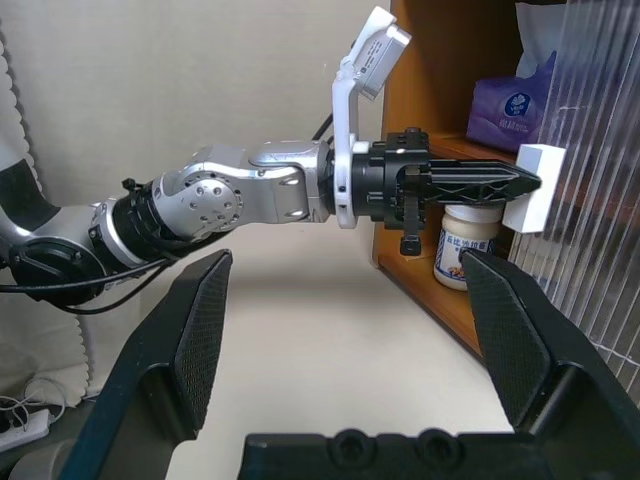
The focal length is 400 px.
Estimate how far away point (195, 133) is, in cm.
89.2
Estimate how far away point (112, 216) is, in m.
0.300
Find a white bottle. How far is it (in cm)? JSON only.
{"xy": [470, 227], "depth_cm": 34.8}
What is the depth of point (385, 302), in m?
0.407
